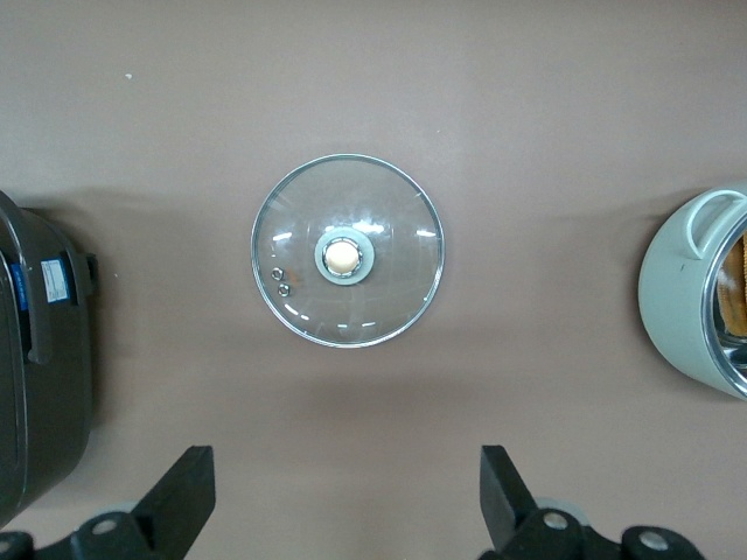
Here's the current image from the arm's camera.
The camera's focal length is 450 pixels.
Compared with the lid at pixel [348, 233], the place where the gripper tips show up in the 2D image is lower.
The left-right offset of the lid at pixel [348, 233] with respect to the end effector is 2.4 cm to the left.
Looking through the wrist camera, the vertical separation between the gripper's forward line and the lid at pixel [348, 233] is 9.0 cm up.
